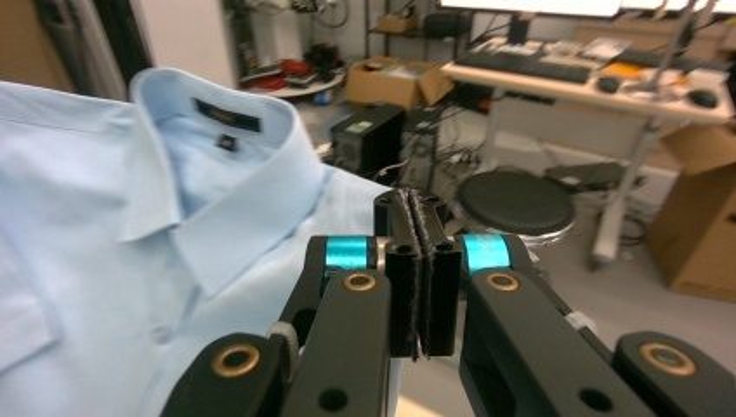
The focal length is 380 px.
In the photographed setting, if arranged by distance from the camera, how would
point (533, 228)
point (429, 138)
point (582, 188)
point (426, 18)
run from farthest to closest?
point (426, 18) > point (582, 188) > point (429, 138) > point (533, 228)

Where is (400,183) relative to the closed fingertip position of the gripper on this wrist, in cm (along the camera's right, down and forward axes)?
(13.9, -12.0, 163.7)

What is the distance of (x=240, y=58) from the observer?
2676mm

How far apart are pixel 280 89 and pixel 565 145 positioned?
1.874m

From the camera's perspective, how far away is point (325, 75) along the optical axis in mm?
2902

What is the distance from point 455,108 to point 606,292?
5.672 ft

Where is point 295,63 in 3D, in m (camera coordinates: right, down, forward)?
(-0.524, -1.048, 2.733)

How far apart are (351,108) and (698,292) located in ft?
7.203

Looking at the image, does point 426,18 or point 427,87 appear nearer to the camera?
point 427,87

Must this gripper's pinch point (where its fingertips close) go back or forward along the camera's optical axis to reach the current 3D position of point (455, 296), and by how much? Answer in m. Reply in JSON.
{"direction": "back", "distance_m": 0.029}

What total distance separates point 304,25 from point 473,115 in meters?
1.522

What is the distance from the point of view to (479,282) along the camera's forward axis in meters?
0.070

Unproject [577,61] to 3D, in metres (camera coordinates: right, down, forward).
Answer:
(0.721, -0.504, 1.292)

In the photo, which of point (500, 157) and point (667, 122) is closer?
point (667, 122)

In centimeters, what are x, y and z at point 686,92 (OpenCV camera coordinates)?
(89.5, -32.3, 105.3)

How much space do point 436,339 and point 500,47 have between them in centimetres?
159.1

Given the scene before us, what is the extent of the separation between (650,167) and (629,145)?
0.711 meters

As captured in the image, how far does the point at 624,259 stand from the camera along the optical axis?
57.22 inches

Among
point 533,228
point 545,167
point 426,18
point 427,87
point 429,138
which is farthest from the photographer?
point 426,18

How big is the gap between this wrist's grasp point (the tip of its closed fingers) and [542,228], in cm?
91.9

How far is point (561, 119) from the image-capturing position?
1592 mm

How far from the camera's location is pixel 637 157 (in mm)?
1459

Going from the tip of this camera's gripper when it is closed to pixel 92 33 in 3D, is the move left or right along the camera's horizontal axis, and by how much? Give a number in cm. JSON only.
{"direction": "left", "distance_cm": 82.8}

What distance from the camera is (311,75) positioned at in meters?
2.801

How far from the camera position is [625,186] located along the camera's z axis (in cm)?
152.7

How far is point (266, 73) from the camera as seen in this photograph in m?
2.678

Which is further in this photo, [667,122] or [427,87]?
[427,87]
